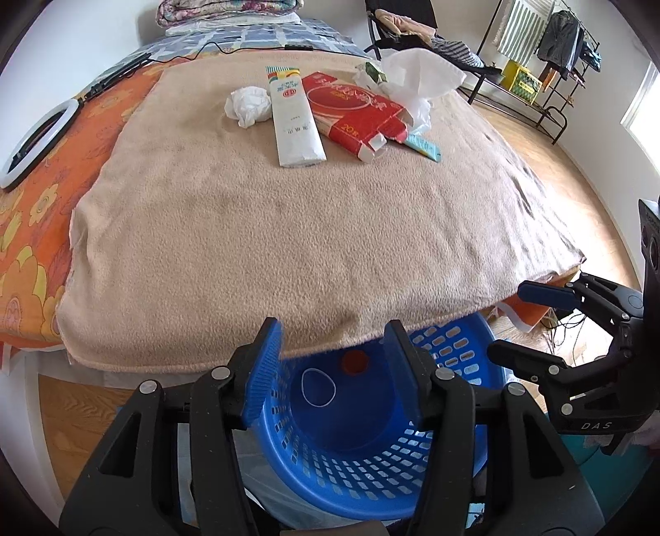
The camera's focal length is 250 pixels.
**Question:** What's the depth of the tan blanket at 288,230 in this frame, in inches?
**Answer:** Depth: 7.0 in.

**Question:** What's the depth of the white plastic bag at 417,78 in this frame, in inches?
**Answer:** Depth: 8.6 in.

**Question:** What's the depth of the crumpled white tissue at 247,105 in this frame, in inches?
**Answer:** Depth: 8.3 in.

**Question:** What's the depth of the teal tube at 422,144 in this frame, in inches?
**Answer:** Depth: 10.5 in.

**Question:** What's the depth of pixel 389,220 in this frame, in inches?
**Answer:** Depth: 8.0 in.

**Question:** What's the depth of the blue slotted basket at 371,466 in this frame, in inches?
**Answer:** Depth: 10.2 in.

